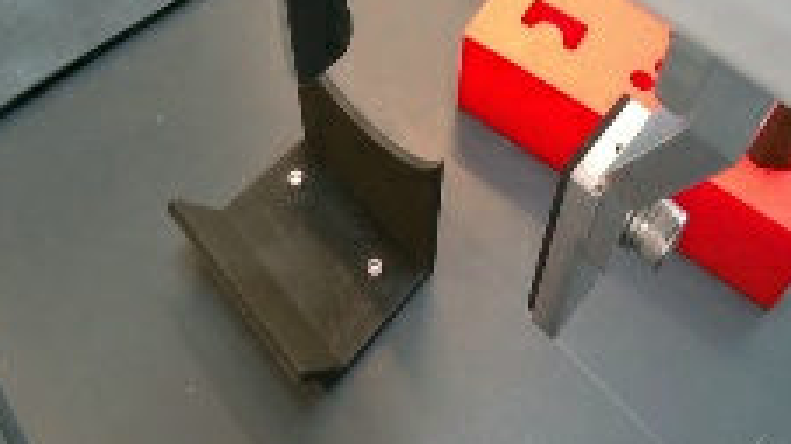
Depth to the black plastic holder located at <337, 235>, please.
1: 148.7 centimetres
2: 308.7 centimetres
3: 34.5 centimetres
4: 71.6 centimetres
3
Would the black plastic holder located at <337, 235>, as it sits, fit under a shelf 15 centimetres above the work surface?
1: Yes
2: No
1
